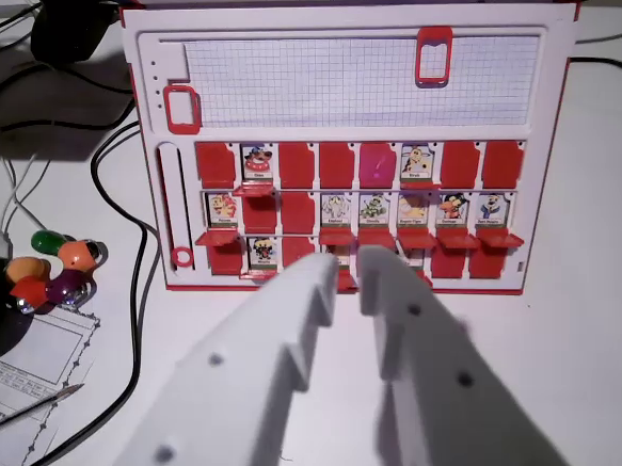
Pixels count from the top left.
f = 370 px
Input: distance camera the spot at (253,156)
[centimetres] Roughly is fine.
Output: 28 centimetres.
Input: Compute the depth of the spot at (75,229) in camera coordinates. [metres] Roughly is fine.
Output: 0.36 metres.
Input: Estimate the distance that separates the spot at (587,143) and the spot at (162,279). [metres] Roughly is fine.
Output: 0.45 metres.
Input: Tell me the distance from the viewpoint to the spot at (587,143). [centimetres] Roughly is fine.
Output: 38 centimetres.
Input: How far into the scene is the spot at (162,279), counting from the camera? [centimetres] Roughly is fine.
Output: 34 centimetres.
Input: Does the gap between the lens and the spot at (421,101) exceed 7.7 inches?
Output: Yes.
